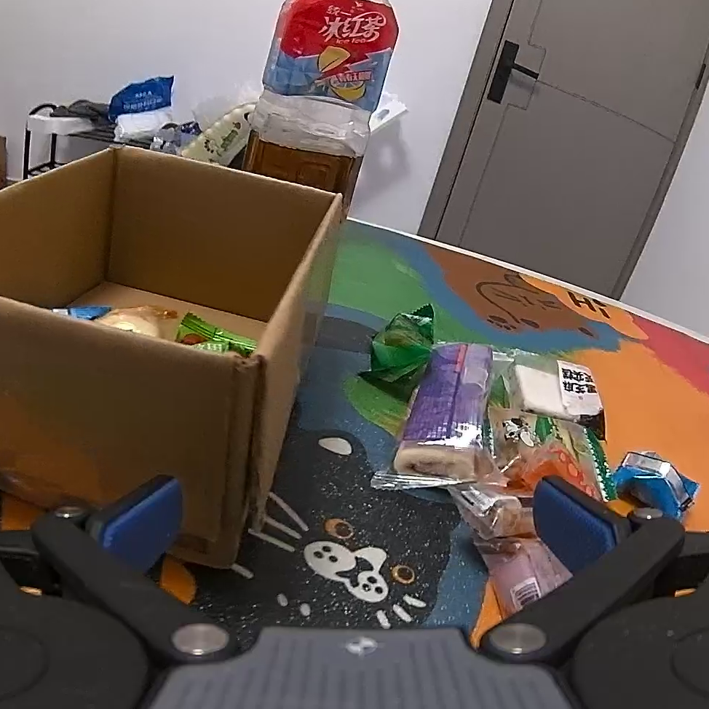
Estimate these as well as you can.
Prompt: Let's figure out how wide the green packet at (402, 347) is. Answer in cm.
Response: Approximately 3.6 cm.

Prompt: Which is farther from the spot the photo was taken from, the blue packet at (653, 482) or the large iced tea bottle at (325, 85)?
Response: The large iced tea bottle.

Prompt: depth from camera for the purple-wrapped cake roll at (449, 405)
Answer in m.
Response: Approximately 0.277 m.

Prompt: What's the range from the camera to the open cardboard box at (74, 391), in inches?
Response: Approximately 5.7 in.

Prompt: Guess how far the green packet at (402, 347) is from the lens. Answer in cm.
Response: Approximately 32.2 cm.

